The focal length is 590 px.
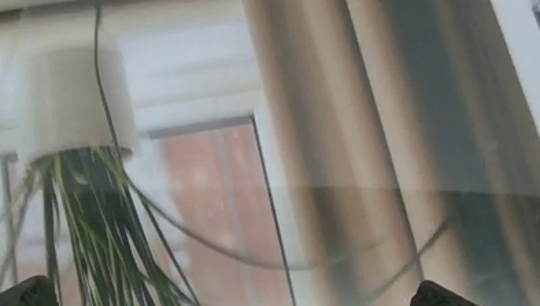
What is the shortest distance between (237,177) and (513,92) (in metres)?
0.121

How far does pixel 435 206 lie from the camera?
0.763 feet

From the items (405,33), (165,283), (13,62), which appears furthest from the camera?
(405,33)

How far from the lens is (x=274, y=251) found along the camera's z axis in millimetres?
220

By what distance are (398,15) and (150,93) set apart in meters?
0.111

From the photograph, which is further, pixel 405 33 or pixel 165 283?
pixel 405 33

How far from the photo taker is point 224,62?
24.8 centimetres

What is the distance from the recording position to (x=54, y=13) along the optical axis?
250 millimetres

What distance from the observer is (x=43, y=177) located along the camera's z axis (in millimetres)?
223

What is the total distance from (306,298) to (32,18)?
0.524ft

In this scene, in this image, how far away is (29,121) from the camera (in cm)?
23.1

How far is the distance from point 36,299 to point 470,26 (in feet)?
0.699

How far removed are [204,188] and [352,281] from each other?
0.216ft

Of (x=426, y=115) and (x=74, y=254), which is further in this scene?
(x=426, y=115)

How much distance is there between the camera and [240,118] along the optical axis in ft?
0.785

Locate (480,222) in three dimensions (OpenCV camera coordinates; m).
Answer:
(0.081, 0.027, 0.232)

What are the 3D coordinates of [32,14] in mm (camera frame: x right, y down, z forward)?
(-99, -57, 249)

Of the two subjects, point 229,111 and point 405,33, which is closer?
point 229,111

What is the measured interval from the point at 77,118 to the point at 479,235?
6.41 inches

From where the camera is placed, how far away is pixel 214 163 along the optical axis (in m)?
0.231

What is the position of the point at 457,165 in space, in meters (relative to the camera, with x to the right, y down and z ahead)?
(0.074, 0.005, 0.240)

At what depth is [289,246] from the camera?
8.71 inches

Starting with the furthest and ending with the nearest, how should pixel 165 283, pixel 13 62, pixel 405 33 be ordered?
pixel 405 33, pixel 13 62, pixel 165 283
